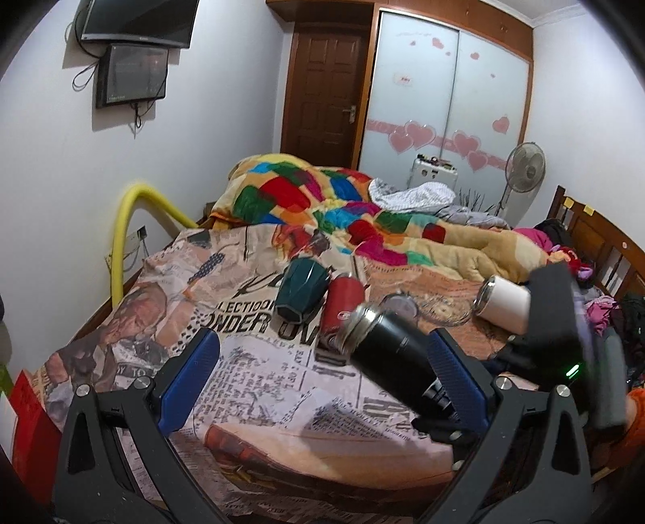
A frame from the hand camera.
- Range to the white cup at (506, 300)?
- 13.6 inches
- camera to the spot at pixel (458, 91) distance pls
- 60.6 inches
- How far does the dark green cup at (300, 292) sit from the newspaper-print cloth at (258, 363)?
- 4.6 inches
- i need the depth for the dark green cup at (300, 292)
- 13.9 inches
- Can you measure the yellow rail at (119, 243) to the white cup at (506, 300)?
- 54.5 inches
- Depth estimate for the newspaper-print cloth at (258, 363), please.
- 12.2 inches
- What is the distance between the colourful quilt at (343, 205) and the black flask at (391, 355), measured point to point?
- 33.8 inches
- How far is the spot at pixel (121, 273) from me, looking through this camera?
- 34.6 inches
